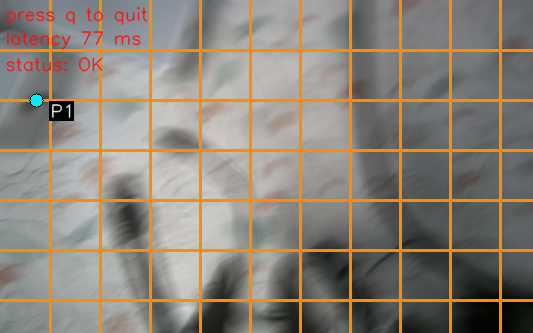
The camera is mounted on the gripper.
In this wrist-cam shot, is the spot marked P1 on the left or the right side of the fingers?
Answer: left
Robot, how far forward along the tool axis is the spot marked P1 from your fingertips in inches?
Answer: 2.8 in
